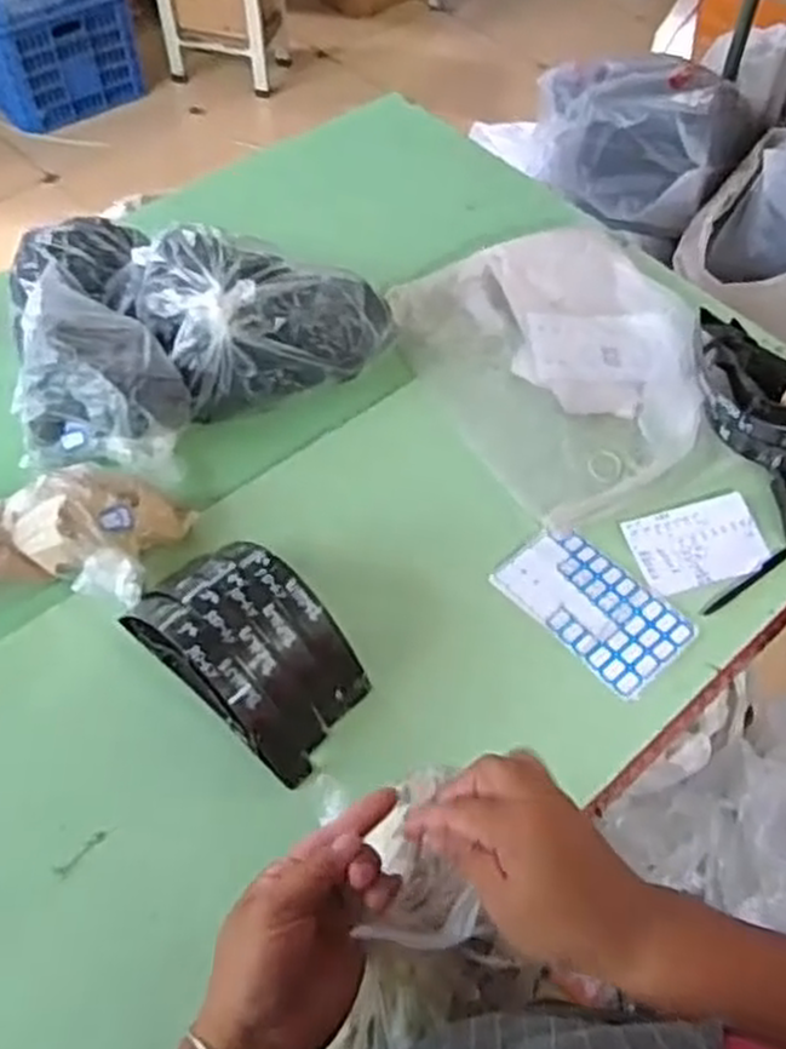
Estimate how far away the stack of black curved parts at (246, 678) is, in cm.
92.2
